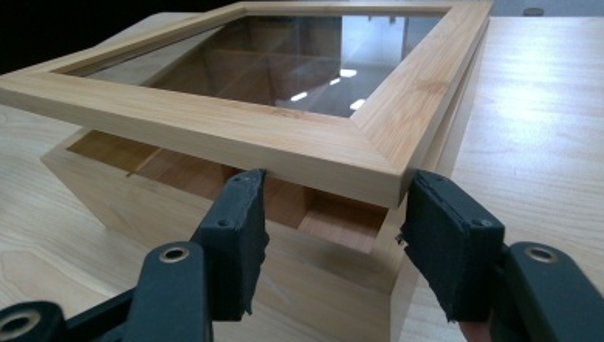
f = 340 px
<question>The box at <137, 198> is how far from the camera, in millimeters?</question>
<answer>Around 189mm.</answer>
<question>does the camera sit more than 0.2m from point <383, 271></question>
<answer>No</answer>
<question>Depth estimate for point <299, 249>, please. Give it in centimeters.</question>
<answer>About 13.1cm from the camera.</answer>
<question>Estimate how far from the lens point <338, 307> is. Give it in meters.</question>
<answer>Depth: 0.143m.</answer>
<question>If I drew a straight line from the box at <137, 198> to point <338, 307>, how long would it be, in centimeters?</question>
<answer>I'd say 12.5cm.</answer>
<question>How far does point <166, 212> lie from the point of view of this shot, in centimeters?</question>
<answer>Somewhere near 18.2cm.</answer>
